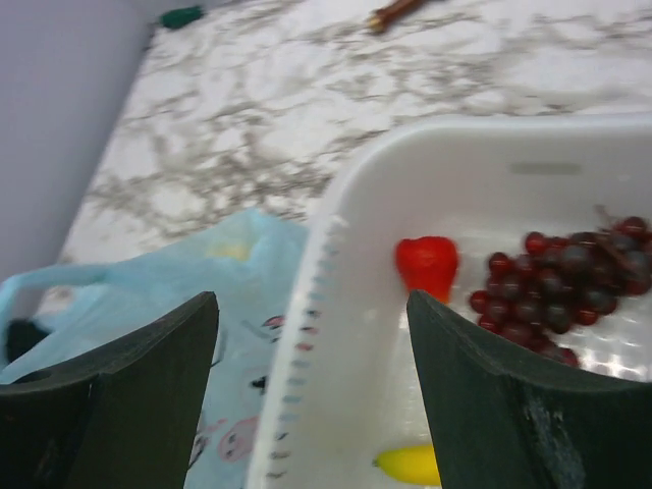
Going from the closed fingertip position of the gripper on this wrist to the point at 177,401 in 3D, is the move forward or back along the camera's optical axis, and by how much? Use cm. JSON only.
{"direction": "back", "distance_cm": 4.1}

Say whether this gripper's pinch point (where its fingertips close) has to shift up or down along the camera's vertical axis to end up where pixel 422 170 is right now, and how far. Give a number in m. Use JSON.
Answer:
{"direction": "up", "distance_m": 0.078}

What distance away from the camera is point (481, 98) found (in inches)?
17.12

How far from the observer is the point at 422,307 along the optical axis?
127mm

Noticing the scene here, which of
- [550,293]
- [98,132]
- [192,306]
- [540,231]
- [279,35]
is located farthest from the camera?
[98,132]

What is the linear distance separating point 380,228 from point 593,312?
0.175 m

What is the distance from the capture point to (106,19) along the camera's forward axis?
0.715 metres

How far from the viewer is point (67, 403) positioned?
0.210 ft

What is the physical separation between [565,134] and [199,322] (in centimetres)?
25.1

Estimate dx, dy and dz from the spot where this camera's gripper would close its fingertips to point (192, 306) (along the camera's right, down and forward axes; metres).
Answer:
(-0.037, -0.001, -0.022)

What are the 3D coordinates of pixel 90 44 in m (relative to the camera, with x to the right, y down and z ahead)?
(-0.420, -0.356, 0.695)

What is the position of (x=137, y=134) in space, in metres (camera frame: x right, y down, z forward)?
(-0.322, -0.188, 0.666)

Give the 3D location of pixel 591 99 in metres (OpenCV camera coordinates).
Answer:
(0.258, -0.145, 0.388)

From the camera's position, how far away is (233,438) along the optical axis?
30.8 cm

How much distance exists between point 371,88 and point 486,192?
249 mm

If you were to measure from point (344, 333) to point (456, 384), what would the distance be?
23.0 centimetres

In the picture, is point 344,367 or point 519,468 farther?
point 344,367

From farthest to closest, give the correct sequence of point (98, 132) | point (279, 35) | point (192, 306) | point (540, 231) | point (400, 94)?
1. point (98, 132)
2. point (279, 35)
3. point (400, 94)
4. point (540, 231)
5. point (192, 306)

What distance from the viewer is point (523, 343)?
30.1cm

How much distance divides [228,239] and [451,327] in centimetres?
36.5

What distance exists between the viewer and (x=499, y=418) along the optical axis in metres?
0.070

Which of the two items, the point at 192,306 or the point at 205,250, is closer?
the point at 192,306

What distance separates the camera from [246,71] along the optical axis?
1.986ft

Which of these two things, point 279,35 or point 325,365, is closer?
point 325,365

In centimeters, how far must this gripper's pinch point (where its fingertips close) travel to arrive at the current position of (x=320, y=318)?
14.3

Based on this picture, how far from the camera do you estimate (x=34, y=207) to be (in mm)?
651

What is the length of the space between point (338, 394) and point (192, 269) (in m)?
0.183
